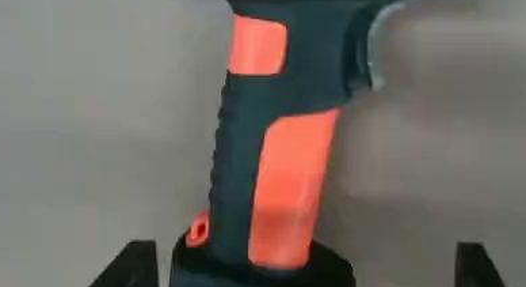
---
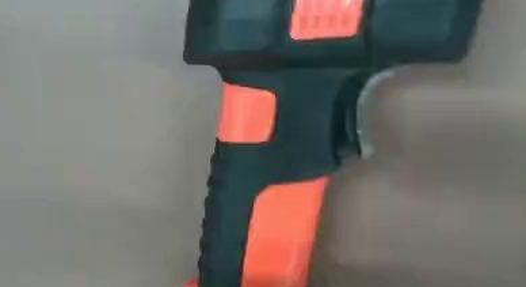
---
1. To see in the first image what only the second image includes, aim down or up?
up
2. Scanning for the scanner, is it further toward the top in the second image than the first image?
no
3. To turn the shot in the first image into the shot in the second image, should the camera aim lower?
no
